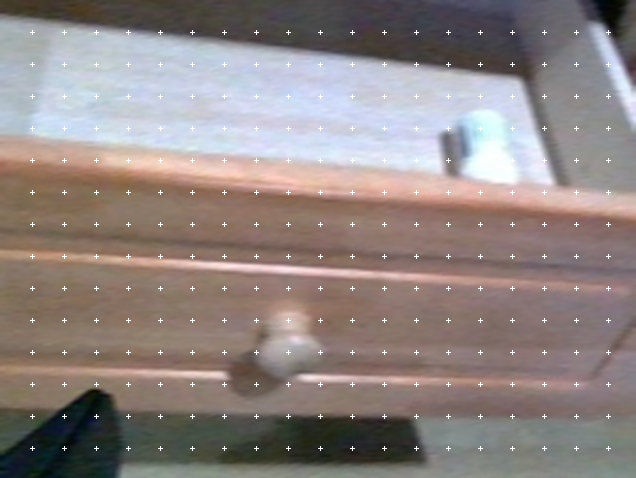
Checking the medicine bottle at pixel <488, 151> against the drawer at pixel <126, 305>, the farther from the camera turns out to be the medicine bottle.
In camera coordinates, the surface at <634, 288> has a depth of 33 cm.
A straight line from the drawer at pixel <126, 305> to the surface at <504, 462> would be 47 cm long.
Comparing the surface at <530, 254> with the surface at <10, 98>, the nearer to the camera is the surface at <530, 254>.
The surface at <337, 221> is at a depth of 29 cm.
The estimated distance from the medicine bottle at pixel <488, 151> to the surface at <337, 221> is 17 cm.
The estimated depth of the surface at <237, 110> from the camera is 46 cm.
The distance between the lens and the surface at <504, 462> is 71 cm.
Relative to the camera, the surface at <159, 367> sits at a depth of 34 cm.
